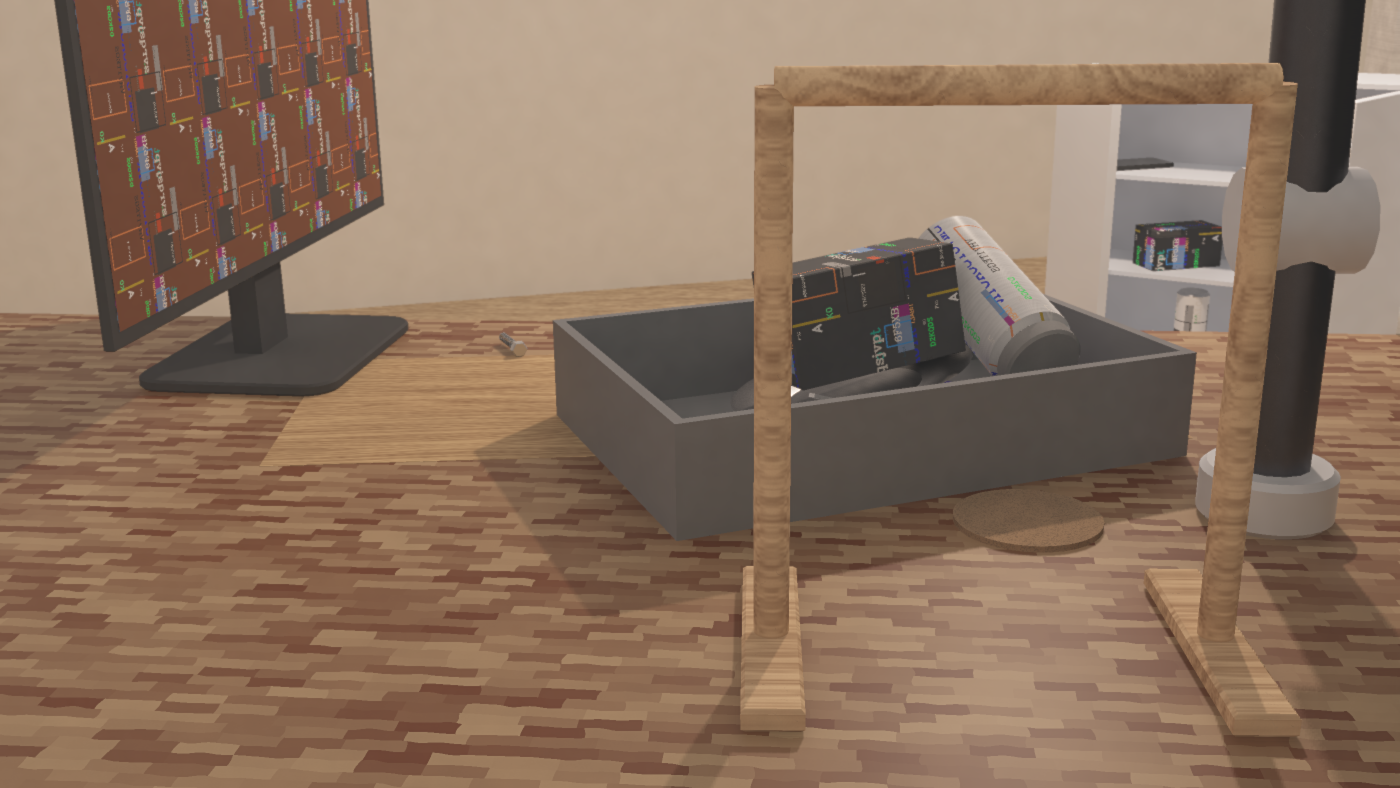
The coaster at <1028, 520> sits 0.895 m from the camera.
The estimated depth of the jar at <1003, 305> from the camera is 1.009 m.
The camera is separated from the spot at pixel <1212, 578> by 0.717 m.
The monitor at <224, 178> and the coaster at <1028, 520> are 0.672 m apart.
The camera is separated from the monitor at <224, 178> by 1.138 m.
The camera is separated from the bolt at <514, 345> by 1.256 m.
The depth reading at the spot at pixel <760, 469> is 0.707 m.
